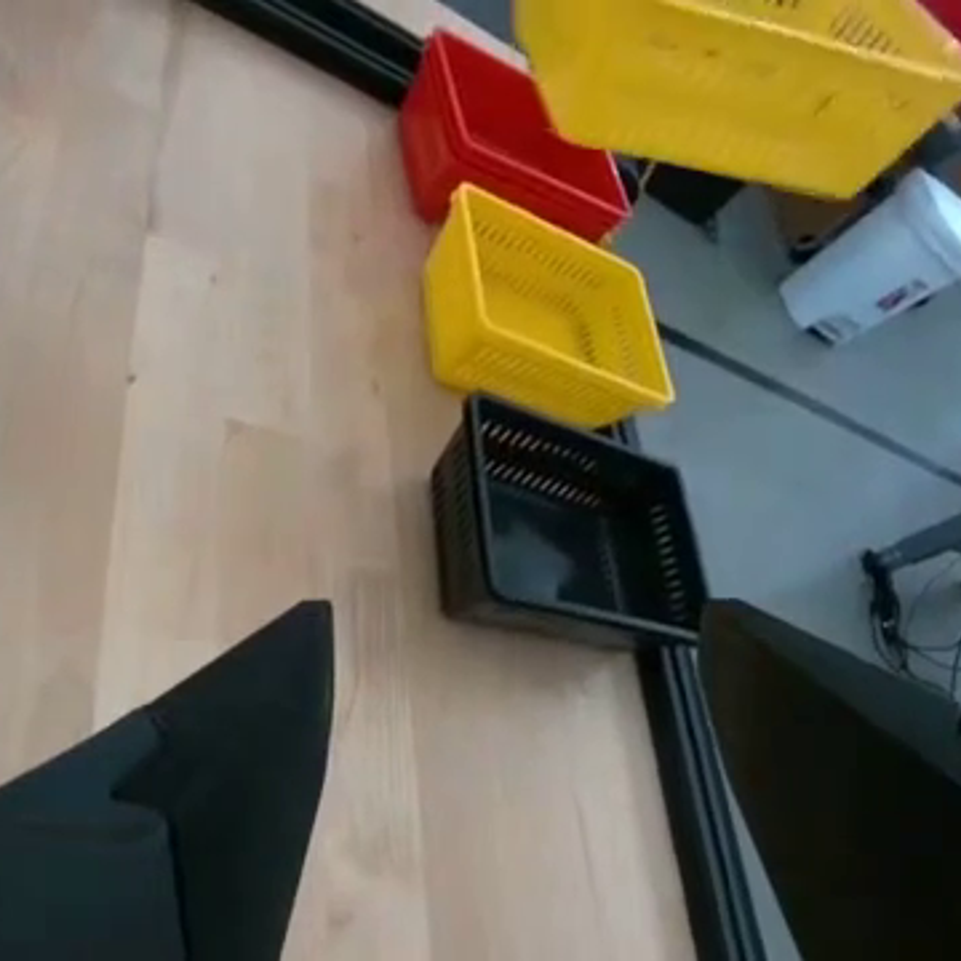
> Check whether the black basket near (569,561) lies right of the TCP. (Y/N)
Y
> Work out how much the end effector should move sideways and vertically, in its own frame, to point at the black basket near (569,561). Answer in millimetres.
65 to the right, 158 down
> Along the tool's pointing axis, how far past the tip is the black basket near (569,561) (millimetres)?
349
